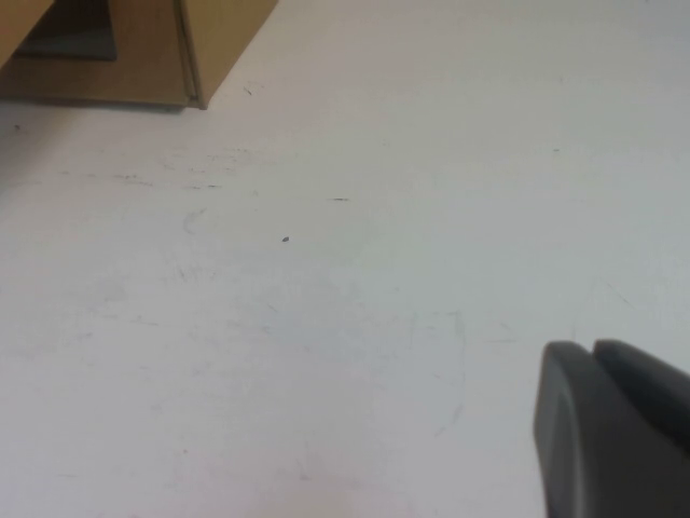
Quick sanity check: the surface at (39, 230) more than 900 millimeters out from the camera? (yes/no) No
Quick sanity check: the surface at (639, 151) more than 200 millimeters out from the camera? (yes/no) Yes
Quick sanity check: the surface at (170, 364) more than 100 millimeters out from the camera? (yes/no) Yes
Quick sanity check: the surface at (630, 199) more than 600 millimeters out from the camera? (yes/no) No
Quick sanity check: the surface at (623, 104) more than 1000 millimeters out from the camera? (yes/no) No
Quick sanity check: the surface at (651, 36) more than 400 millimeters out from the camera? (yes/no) Yes
